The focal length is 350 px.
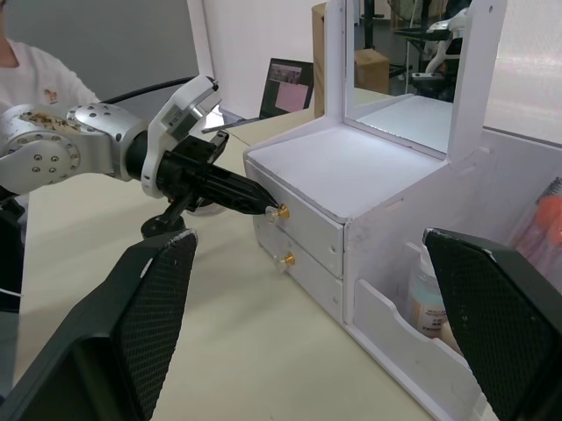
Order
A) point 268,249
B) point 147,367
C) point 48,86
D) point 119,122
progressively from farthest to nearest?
point 48,86, point 268,249, point 119,122, point 147,367

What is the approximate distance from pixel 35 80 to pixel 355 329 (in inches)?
40.61

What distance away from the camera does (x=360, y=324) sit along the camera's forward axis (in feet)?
0.929

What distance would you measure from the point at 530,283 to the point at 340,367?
23.9cm

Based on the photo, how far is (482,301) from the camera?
0.075 metres

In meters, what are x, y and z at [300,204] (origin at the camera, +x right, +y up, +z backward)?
(0.015, 0.002, -0.286)

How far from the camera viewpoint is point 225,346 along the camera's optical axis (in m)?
0.302

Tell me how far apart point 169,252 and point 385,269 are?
24.0 centimetres

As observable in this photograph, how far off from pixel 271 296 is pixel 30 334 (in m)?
0.237

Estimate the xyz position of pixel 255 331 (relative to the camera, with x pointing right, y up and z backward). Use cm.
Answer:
(-2.4, -11.3, -31.3)

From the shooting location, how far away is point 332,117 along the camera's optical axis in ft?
1.316

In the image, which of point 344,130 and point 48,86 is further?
point 48,86

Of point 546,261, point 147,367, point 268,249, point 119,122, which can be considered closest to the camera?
point 147,367

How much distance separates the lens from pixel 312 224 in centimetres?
27.9

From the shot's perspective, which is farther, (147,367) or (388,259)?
(388,259)

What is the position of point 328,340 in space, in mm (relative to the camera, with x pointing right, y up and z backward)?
(40, -116, -298)

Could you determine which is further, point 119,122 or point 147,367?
point 119,122

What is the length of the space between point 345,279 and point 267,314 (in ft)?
0.316

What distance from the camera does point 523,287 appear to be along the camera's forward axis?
0.066m

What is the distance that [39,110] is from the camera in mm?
291

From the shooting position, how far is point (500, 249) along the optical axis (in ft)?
0.251

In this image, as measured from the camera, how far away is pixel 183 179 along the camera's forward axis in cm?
30.9

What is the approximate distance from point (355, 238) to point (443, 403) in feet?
0.398
